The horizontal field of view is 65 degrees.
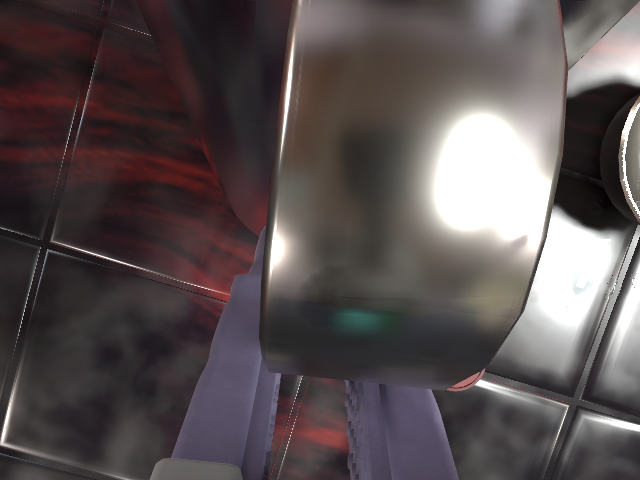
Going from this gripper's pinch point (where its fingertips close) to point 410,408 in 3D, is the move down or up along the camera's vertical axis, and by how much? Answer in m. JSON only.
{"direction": "down", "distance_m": 0.027}

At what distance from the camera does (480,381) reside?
311mm

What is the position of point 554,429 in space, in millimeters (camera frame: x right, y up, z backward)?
(146, -118, -315)

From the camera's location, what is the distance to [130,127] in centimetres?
28.9

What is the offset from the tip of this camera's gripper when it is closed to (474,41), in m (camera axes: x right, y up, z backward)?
(0.009, 0.015, 0.138)

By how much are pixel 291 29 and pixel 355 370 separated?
0.026 metres

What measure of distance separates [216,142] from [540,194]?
0.100m

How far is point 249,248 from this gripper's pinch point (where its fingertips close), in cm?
13.6

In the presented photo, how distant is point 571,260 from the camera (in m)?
0.303

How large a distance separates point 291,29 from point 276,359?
24 millimetres

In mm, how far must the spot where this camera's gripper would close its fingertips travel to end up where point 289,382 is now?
163

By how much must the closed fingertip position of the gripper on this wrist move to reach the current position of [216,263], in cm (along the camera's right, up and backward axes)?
(-6.1, -1.0, -13.1)

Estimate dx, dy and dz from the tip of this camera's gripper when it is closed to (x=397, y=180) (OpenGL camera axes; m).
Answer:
(0.005, 0.007, 0.139)

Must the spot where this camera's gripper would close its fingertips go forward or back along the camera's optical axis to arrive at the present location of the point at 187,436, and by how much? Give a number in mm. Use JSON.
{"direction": "back", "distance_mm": 89}

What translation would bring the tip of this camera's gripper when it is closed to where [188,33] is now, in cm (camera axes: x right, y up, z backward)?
(-1.9, 3.4, 9.4)

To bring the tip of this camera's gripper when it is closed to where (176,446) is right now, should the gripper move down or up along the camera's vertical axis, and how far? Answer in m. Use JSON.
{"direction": "down", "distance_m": 0.028}

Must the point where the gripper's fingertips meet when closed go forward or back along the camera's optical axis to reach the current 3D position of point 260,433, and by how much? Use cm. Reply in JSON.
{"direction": "back", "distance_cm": 8.6}

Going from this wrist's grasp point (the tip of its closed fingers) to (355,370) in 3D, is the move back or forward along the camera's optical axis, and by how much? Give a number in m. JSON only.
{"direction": "back", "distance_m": 0.127}

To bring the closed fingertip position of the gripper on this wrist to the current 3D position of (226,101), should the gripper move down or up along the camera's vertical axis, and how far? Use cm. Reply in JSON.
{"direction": "up", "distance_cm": 2.8}

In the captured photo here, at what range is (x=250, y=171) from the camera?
123 mm
